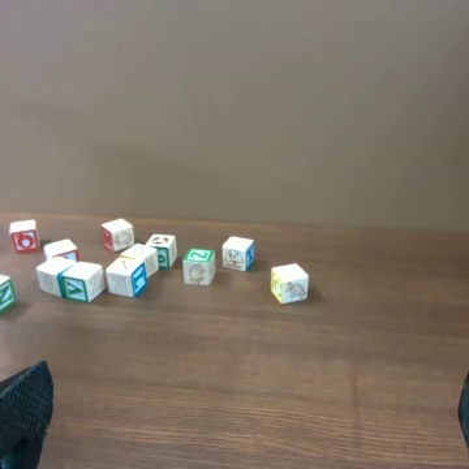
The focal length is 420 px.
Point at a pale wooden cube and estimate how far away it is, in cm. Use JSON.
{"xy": [198, 262], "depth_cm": 47.1}
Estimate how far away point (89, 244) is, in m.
0.562
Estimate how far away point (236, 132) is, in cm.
58.5
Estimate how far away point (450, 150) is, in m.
0.576
